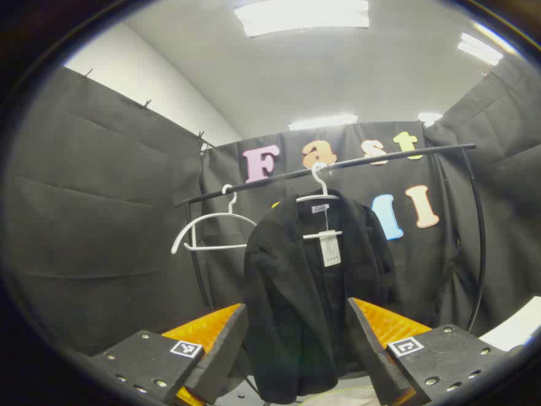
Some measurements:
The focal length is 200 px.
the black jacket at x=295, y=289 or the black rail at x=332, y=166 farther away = black rail
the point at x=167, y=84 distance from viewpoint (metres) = 1.426
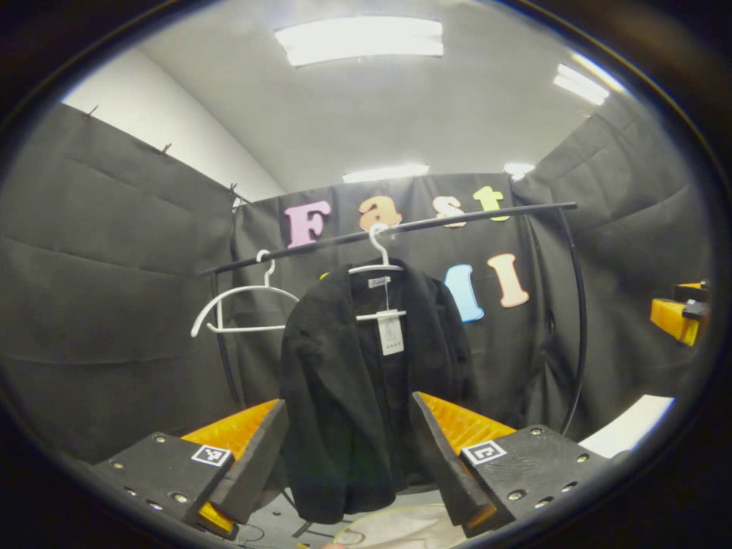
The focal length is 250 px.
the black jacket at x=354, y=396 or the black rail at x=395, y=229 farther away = black rail
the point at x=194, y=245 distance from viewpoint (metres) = 1.054
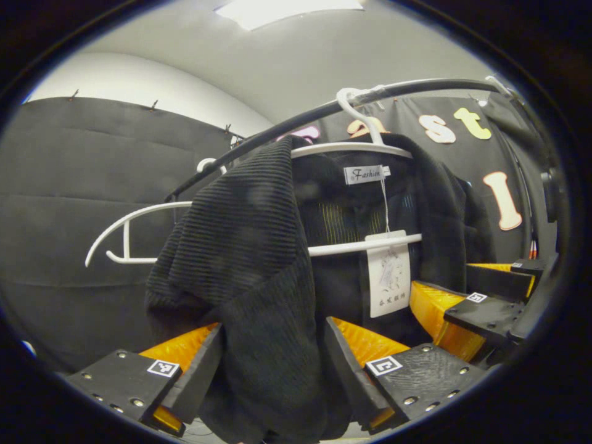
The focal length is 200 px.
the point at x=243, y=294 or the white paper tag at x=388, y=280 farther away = white paper tag at x=388, y=280
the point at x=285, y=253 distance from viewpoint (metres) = 0.112
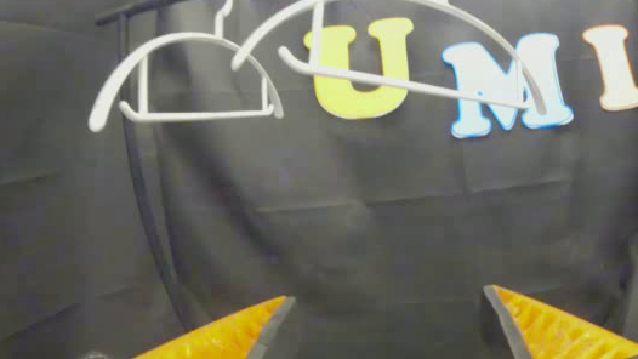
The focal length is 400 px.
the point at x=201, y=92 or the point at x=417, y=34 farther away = point at x=201, y=92
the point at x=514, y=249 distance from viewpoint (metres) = 0.899
